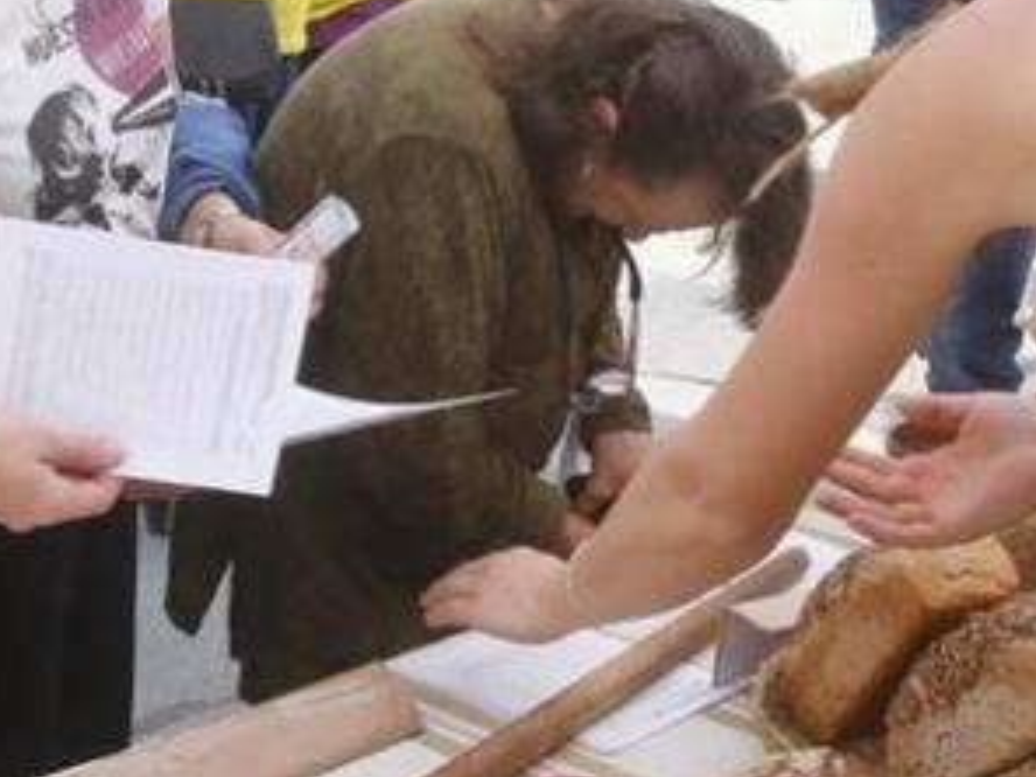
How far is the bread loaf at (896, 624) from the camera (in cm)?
166.3
